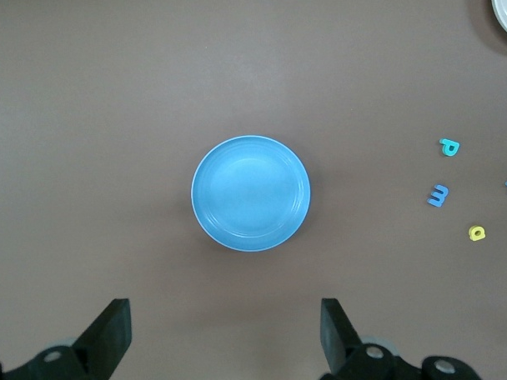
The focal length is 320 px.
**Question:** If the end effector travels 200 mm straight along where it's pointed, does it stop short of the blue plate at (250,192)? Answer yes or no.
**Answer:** Yes

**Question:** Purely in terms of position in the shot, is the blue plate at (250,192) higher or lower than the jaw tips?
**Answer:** Higher

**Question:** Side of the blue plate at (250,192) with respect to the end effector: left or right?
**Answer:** Right!

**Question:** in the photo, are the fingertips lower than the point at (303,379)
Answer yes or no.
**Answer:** No

